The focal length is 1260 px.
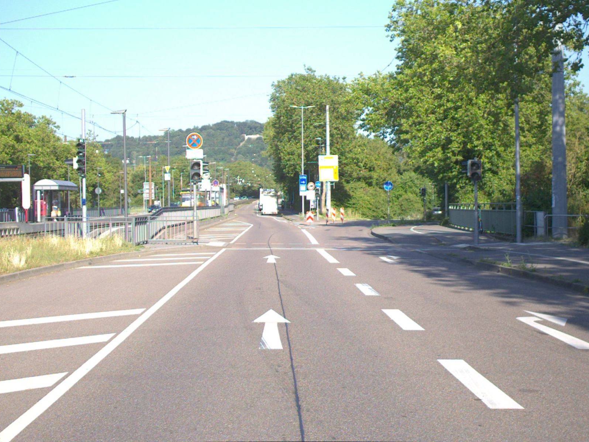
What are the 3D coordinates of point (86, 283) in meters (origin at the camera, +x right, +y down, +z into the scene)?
(-3.69, 1.11, 22.38)

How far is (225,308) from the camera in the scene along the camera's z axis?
1789 centimetres

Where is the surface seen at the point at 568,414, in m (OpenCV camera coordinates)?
(1.99, 1.39, 9.14)

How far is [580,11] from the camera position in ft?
91.9

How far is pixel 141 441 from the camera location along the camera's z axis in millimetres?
8025

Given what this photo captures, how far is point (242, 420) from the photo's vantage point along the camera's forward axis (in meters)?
8.71

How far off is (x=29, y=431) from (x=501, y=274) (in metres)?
19.1

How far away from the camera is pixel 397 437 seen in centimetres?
828

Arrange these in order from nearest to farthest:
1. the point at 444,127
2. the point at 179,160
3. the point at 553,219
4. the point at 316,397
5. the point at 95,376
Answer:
the point at 316,397
the point at 95,376
the point at 553,219
the point at 179,160
the point at 444,127

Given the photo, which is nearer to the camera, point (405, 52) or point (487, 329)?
point (487, 329)

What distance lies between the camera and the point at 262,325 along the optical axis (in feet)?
50.9

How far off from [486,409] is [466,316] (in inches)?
306

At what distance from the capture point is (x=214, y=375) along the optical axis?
11098 millimetres

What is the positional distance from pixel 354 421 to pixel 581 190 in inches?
1489

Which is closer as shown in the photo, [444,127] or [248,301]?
[248,301]

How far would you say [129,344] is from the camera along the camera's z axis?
13.5 meters

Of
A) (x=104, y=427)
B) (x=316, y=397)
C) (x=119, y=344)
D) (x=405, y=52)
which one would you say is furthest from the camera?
(x=405, y=52)

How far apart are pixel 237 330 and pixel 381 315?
8.95ft

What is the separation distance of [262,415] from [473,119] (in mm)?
63520

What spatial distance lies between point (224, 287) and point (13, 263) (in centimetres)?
496

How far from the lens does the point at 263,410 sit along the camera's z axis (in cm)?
924

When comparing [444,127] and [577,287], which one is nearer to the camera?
[577,287]

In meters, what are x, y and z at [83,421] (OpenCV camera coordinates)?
(-1.45, 1.37, 8.72)
